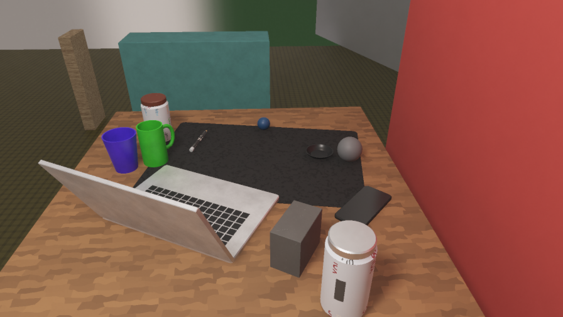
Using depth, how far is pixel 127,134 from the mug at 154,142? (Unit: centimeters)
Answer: 8.2 cm
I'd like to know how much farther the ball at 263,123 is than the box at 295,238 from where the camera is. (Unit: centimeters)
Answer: 50.9 cm
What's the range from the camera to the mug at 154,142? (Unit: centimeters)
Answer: 97.4 cm
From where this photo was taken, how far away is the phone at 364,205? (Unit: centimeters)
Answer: 86.2 cm
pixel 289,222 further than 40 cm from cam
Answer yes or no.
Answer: yes
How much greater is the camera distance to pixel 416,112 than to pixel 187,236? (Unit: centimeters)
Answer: 48.1 cm
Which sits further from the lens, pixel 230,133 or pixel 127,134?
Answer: pixel 230,133
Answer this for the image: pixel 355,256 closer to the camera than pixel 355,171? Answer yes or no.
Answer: yes
